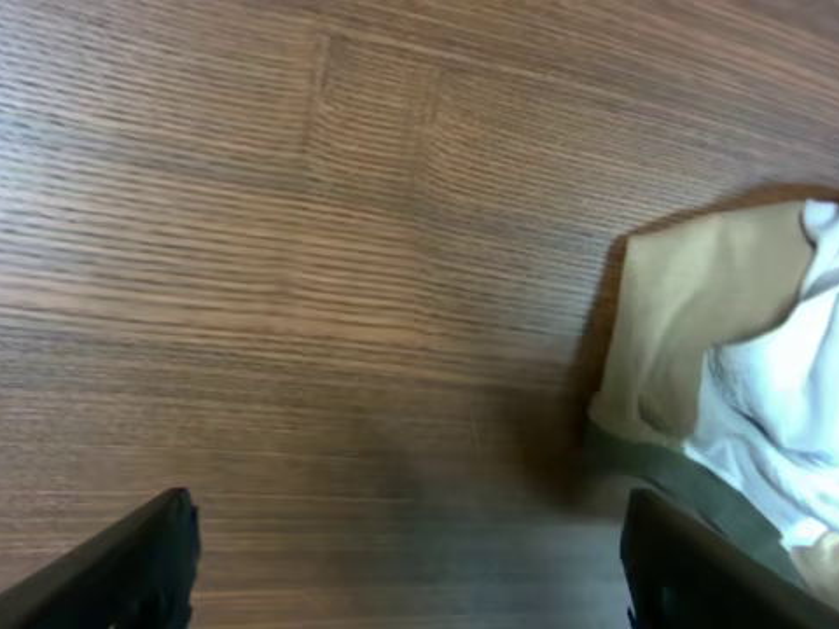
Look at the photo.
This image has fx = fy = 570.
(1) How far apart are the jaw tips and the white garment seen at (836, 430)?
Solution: Approx. 20.8 centimeters.
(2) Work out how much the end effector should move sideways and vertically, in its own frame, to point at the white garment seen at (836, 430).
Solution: 16.6 centimeters right, 6.5 centimeters down.
